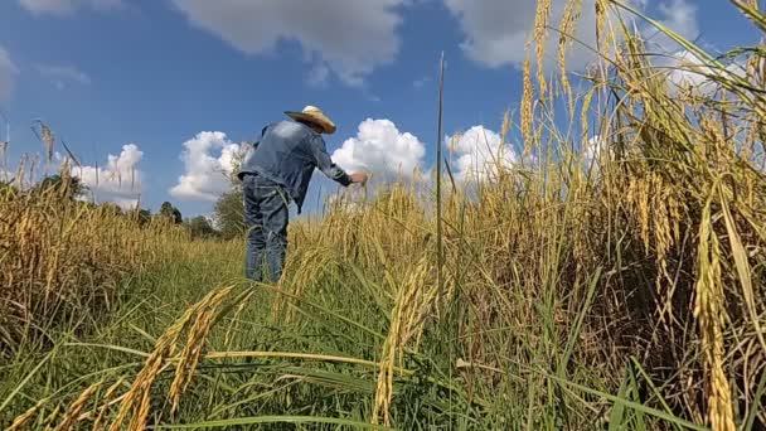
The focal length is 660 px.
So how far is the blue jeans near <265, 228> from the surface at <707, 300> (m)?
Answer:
Roughly 3.62 metres in a straight line.
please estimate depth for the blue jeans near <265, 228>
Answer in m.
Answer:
Somewhere near 4.87 metres.
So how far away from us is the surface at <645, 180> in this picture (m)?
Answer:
I'd estimate 2.13 metres.
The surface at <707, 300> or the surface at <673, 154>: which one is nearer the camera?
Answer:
I'd say the surface at <707, 300>.
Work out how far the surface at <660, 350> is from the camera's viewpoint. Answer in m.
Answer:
Roughly 2.23 metres from the viewpoint.
